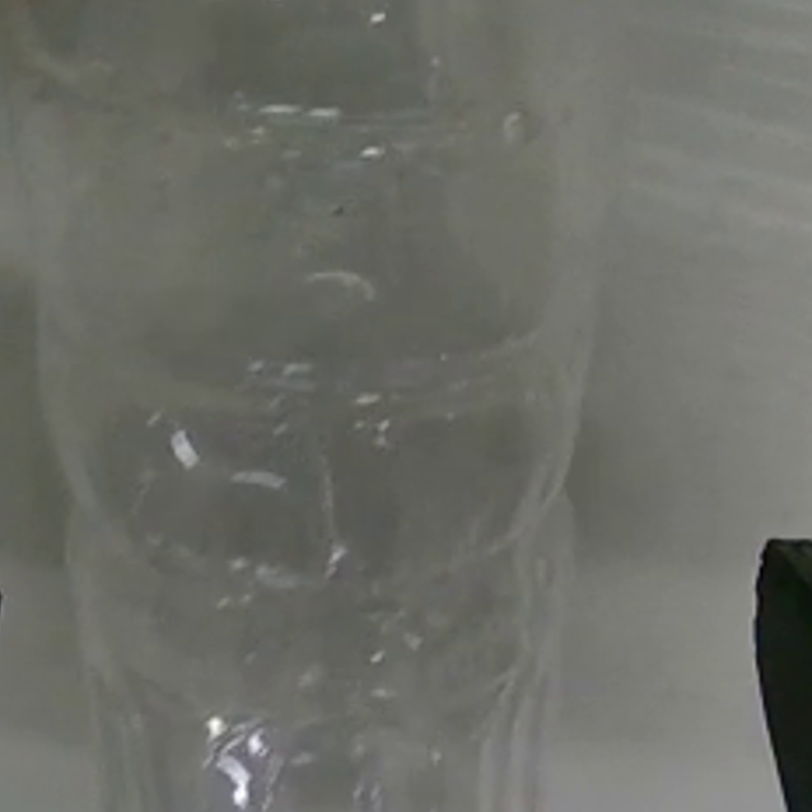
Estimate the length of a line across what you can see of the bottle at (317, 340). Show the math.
Actual size ~ 7.7 cm
Edges: (41, 348), (591, 334)
Size in pixels = sqrt((591 - 41)**2 + (348 - 334)**2) = 550 px
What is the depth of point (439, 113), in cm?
17.2
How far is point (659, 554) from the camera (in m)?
0.21
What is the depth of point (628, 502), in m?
0.21
